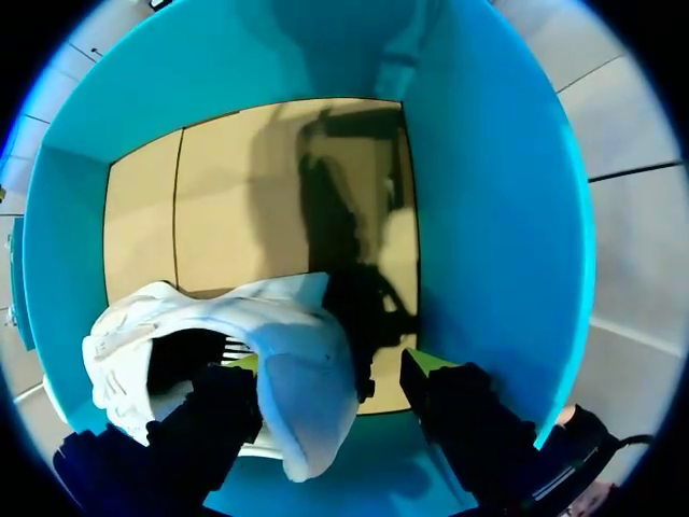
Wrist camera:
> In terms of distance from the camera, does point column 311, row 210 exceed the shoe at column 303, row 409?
yes
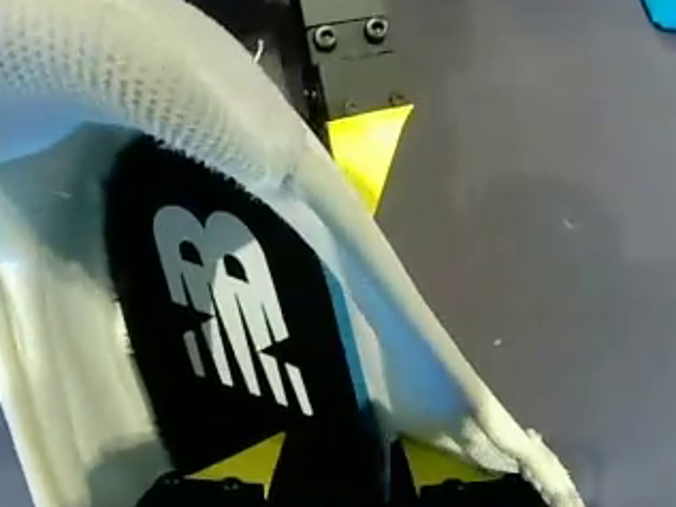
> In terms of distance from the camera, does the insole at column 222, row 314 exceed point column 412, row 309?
yes
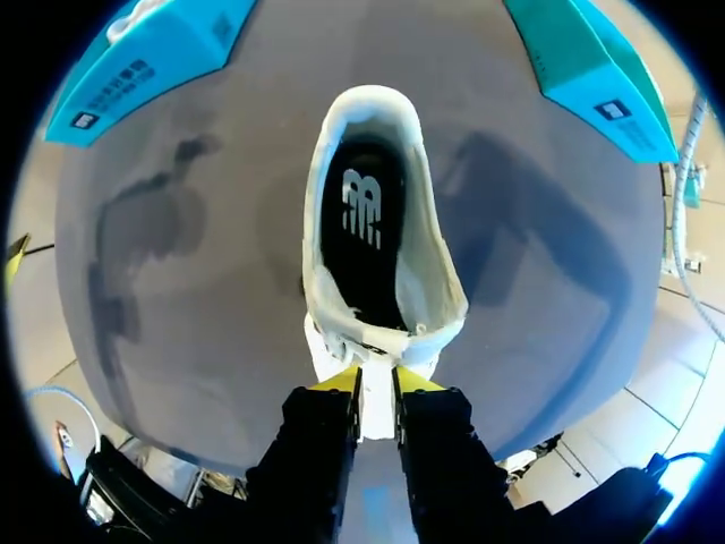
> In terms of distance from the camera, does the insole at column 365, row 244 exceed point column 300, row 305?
no
